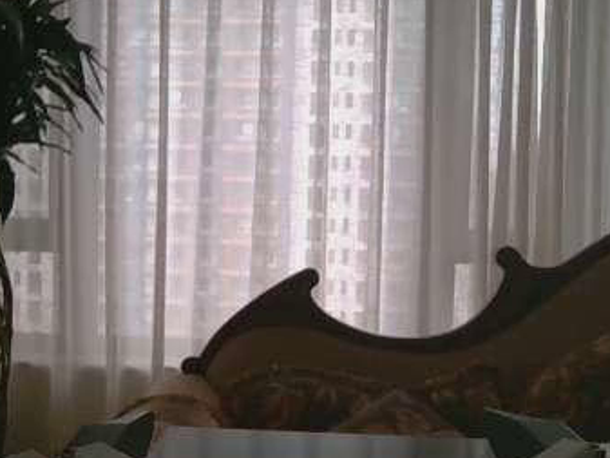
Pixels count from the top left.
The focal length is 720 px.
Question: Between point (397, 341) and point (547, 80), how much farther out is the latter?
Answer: 0.6 meters.

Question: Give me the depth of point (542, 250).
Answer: 2.5 meters.

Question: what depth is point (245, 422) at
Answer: 1.7 meters.

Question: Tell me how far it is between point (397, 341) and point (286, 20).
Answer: 1.2 meters.

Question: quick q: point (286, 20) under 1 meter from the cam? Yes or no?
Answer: No.

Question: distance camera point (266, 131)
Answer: 2.5 meters.

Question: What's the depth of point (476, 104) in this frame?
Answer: 2.5 meters.

